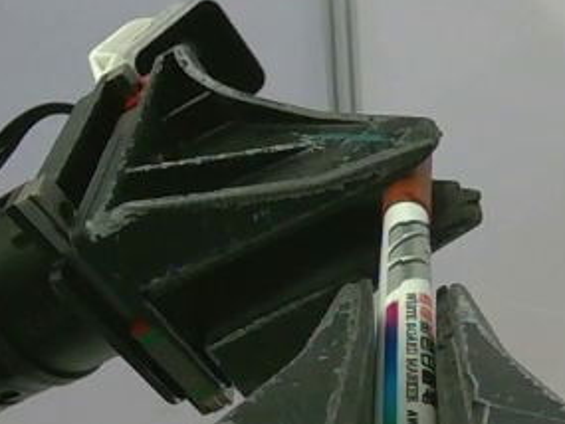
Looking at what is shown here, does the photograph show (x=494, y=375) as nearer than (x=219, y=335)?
Yes

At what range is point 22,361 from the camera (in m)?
0.26

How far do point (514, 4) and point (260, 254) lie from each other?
73.6 centimetres

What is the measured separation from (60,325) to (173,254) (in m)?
0.06

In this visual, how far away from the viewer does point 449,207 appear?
0.20 meters

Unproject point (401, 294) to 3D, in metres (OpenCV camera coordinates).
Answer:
(0.019, 0.013, 0.132)

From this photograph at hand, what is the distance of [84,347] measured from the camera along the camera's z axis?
0.25 metres

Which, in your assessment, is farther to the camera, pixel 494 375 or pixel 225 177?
pixel 225 177

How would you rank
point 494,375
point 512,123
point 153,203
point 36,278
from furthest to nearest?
1. point 512,123
2. point 36,278
3. point 153,203
4. point 494,375

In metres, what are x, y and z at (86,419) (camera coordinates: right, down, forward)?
(-0.184, 0.200, 0.867)

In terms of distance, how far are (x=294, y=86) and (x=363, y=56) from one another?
0.333ft

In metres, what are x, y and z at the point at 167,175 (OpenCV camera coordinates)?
(-0.028, -0.009, 0.221)

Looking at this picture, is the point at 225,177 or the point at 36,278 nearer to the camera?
the point at 225,177

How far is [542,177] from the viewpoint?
0.87 m

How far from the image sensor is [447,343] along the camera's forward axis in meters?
0.11

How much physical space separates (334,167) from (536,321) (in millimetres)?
751

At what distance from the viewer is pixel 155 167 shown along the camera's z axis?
0.22 metres

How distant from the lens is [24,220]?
22.5 centimetres

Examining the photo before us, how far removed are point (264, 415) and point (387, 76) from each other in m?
0.95

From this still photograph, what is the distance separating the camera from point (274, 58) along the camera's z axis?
983mm

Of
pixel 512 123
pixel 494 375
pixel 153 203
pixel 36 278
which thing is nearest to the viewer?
pixel 494 375

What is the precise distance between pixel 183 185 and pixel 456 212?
0.227ft

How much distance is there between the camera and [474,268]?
947mm
